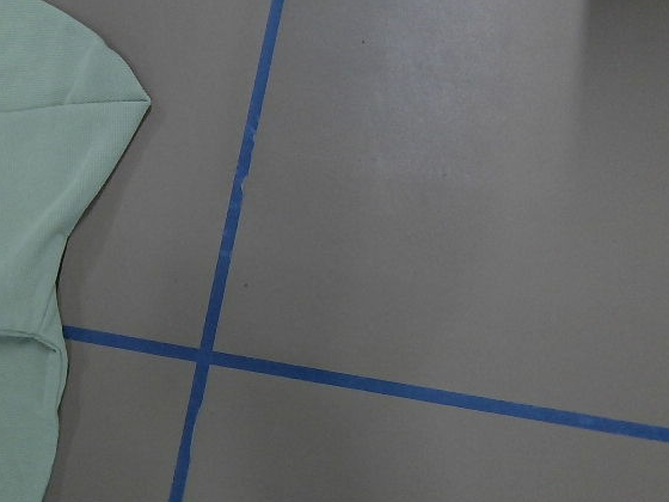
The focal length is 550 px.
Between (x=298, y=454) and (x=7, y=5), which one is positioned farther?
(x=7, y=5)

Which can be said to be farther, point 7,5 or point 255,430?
point 7,5

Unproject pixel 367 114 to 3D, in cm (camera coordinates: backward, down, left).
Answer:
(-43.3, -10.8, -2.6)

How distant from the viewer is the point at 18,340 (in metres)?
0.42

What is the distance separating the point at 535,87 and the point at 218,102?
0.825 ft

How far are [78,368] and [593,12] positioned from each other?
48.7 cm

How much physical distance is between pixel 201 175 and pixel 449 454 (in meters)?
0.28

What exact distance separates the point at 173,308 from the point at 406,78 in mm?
255

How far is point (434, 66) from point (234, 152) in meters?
0.17

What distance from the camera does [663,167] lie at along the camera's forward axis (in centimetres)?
41.9

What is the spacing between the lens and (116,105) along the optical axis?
17.20 inches

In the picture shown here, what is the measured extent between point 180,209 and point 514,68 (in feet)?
0.93

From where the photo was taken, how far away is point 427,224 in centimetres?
42.0

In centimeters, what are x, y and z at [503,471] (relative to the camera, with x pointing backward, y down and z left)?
(-39.7, 15.6, -12.0)

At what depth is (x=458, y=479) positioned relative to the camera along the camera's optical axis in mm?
397

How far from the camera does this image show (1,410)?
0.41 metres

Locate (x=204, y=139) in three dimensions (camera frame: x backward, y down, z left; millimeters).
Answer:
(-436, -89, 103)

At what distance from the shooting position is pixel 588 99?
0.43 m

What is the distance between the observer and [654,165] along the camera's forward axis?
1.376ft

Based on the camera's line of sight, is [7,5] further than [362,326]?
Yes

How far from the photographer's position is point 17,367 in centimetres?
41.4
